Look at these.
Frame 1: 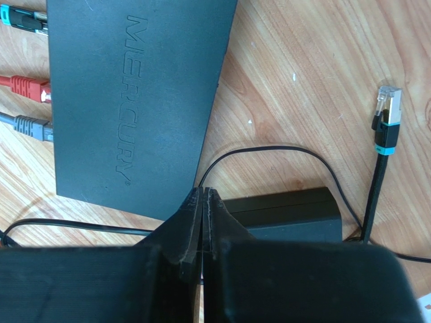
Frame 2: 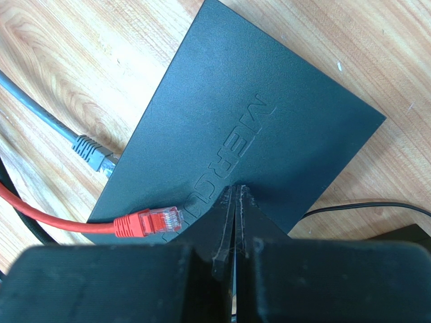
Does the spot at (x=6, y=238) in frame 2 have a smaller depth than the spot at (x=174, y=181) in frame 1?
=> No
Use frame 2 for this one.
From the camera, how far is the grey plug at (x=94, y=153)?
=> 18.1cm
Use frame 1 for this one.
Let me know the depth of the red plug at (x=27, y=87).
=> 18.5cm
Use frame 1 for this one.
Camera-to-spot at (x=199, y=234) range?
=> 8.8cm
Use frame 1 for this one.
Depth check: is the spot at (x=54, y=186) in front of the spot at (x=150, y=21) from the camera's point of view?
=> No
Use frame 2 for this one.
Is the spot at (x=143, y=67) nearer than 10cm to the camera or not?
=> No
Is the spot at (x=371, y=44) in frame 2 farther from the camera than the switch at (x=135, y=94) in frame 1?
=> No
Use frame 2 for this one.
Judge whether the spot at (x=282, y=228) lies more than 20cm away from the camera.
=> No
